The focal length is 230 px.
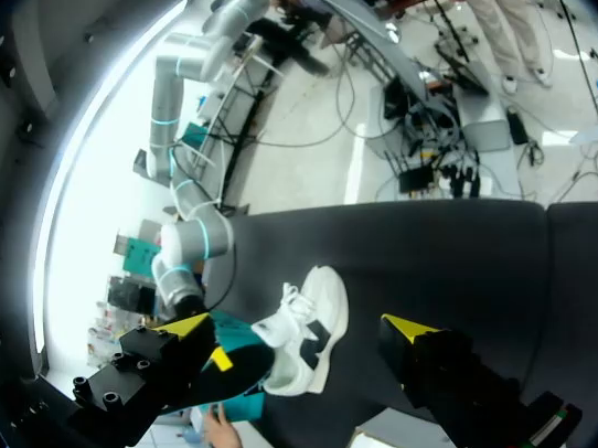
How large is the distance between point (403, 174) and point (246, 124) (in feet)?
10.43

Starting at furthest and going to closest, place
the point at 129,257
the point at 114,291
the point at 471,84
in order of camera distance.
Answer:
the point at 129,257 → the point at 114,291 → the point at 471,84

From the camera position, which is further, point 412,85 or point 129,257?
point 129,257

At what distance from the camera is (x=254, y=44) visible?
310.1cm

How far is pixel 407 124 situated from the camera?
100.1 centimetres

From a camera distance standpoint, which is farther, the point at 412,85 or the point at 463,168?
the point at 463,168

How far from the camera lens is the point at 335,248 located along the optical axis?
1.703 feet

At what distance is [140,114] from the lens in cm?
246.5

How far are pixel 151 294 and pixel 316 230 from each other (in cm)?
253.9

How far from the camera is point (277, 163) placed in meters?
2.54

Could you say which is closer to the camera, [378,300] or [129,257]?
[378,300]

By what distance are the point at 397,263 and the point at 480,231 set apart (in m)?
0.16

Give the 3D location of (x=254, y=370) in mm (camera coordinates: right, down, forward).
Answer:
(-77, 251, 339)

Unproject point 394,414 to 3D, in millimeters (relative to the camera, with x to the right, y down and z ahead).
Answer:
(163, 320, 271)

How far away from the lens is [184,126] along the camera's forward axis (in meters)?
2.77

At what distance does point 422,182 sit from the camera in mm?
1052

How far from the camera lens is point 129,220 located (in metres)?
2.48

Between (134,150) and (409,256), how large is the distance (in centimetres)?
337.1

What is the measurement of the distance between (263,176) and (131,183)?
1805 mm

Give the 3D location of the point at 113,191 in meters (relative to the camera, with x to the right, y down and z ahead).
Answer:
(-2.432, -0.448, 2.318)

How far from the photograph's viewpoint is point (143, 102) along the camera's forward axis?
2.47 m

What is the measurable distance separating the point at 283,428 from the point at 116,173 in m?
3.27

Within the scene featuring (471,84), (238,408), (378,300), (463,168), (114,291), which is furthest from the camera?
(114,291)
